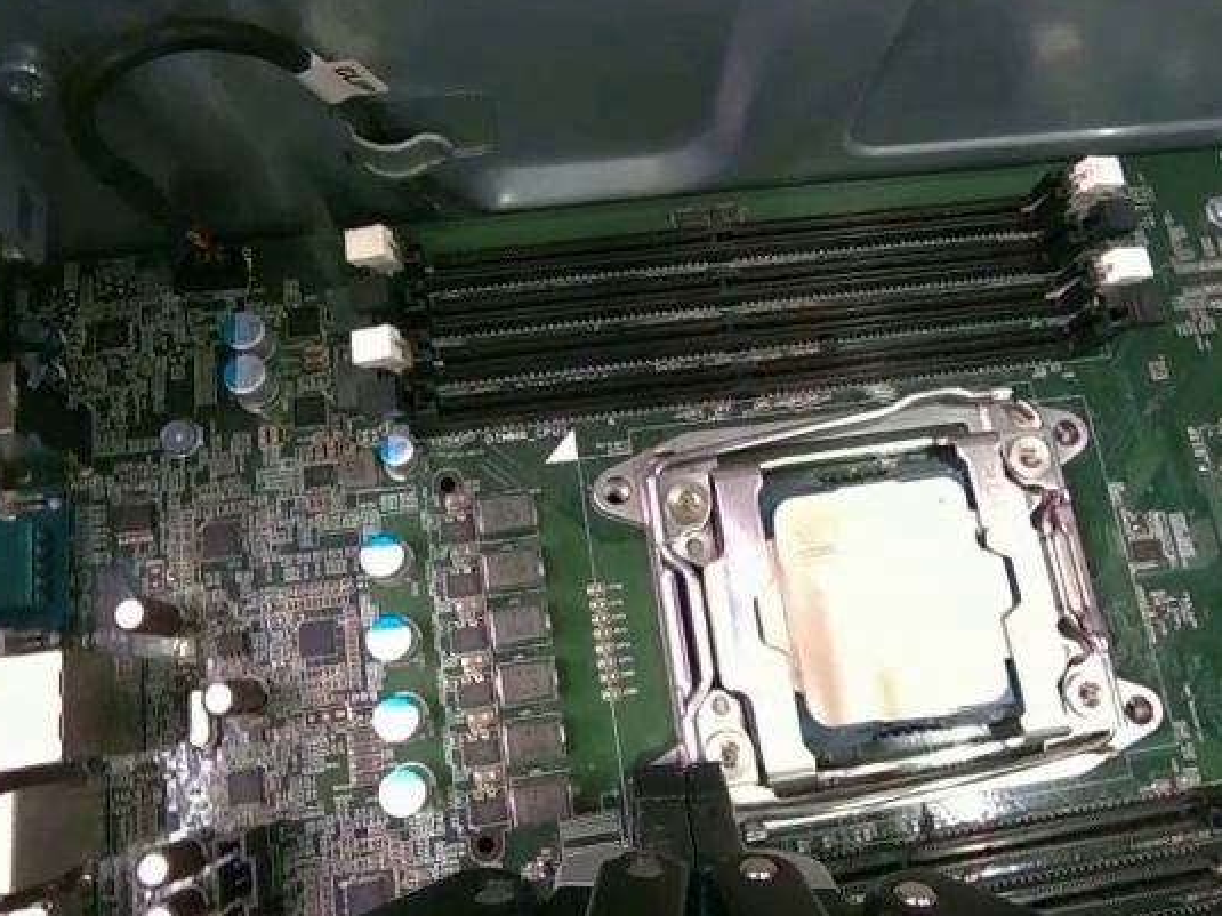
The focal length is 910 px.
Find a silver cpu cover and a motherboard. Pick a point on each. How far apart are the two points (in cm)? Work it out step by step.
Silver cpu cover: pixel (885, 631), depth ≈ 16.6 cm
Motherboard: pixel (423, 597), depth ≈ 17.0 cm
Offset in the image plane ≈ 8.6 cm
Depth offset = 17.0 − 16.6 = 0.4 cm
Total distance = √(offset in the image plane² + depth offset²) = √(8.6² + 0.4²) = 8.6 cm
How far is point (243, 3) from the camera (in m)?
0.132
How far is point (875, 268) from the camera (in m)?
0.191
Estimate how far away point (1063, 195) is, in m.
0.186
